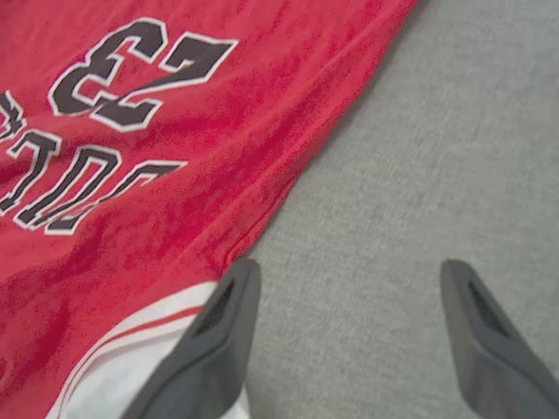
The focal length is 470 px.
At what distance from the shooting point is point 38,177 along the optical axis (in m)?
0.283

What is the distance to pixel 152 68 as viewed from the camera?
0.297m

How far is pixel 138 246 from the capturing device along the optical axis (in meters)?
0.242

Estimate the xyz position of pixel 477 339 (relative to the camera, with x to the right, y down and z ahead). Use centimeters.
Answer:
(3.6, 2.4, 8.0)

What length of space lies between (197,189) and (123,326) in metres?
0.074

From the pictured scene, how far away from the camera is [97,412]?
7.96 inches

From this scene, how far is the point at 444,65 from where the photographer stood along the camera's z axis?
9.50 inches

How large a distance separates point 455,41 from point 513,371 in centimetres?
21.9

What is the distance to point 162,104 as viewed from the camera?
27.5 centimetres

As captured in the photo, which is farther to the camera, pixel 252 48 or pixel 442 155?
pixel 252 48

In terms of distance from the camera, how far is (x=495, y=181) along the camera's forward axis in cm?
20.4

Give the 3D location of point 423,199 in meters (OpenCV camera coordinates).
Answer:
(0.066, -0.005, 0.210)

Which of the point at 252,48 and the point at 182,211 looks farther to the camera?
the point at 252,48

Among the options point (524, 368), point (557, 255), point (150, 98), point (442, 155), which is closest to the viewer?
point (524, 368)

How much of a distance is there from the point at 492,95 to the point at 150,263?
0.189 meters

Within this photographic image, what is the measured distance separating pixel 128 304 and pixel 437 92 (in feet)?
0.609

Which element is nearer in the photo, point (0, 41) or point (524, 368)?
point (524, 368)

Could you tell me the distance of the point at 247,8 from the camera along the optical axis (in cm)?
30.4

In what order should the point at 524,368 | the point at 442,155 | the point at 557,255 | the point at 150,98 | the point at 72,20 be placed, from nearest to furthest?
the point at 524,368 → the point at 557,255 → the point at 442,155 → the point at 150,98 → the point at 72,20

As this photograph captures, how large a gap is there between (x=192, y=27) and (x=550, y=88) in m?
0.215

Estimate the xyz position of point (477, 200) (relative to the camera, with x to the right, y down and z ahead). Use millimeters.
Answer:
(90, -5, 202)

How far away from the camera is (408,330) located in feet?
0.616

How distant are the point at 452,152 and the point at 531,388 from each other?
0.536ft
